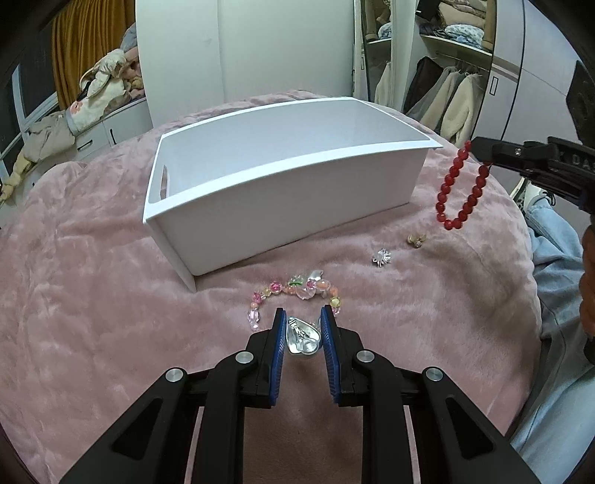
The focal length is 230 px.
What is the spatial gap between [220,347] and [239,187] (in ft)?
0.404

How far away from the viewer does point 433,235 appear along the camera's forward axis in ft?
0.777

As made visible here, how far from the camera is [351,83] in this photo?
1.156 meters

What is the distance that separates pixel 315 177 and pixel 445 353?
185mm

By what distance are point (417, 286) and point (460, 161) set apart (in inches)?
4.71

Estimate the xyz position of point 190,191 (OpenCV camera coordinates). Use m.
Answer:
(-0.074, -0.044, 0.138)

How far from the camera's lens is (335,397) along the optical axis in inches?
2.68

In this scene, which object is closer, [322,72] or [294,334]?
[294,334]

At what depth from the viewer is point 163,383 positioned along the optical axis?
0.193 feet

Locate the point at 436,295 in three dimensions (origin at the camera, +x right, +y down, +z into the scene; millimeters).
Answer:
(130, 37, 186)

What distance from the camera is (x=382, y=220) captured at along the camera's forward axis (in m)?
0.255

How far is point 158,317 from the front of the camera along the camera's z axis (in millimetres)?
171

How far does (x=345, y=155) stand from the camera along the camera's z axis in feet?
0.532

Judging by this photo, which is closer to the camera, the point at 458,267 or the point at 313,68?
the point at 458,267

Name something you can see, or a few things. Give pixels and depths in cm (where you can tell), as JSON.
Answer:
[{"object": "white open box", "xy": [283, 186], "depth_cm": 17.0}, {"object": "small silver charm", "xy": [382, 257], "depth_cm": 22.3}, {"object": "pastel bead bracelet", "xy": [294, 292]}, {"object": "blanket", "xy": [93, 279]}]

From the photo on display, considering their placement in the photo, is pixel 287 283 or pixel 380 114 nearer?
pixel 287 283

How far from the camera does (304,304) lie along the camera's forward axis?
0.637 ft

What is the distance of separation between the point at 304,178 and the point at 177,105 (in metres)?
1.091
